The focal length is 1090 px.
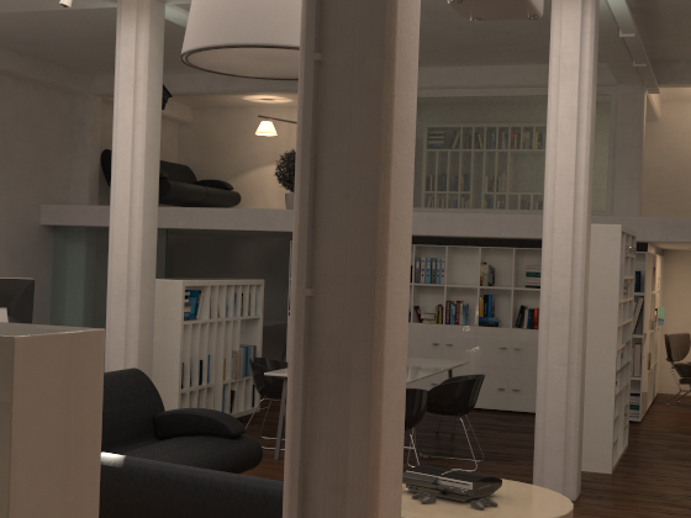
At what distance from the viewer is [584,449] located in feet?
39.2

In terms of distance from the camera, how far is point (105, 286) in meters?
18.8

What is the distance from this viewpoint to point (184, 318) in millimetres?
12919

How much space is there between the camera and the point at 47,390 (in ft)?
12.0

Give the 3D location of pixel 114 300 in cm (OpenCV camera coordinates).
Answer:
(-253, 45, 1193)

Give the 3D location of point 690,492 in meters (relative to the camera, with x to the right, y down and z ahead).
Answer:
(3.46, 2.35, 10.97)

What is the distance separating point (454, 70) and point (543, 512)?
11.1 m

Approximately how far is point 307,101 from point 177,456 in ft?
16.2

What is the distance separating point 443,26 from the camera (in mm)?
14421

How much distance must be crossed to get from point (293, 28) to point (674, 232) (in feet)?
30.5

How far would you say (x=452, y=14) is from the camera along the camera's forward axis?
13.7 meters

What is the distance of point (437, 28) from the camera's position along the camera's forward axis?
14.6 m

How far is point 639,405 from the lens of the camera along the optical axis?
1612cm

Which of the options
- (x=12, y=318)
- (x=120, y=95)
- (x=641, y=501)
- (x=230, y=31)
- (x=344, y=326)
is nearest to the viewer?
(x=344, y=326)

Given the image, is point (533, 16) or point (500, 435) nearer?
point (533, 16)

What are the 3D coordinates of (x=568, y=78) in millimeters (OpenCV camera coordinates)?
(2100, -1704, 10347)

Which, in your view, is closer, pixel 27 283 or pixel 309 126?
pixel 309 126

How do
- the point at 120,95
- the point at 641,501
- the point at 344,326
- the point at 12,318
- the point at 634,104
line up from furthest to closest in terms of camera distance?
1. the point at 634,104
2. the point at 12,318
3. the point at 120,95
4. the point at 641,501
5. the point at 344,326

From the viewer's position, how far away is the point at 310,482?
442cm

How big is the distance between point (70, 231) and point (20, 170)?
142 cm

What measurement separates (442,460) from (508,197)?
6.05 m

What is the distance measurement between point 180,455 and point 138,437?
984 mm

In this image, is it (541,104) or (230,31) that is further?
(541,104)
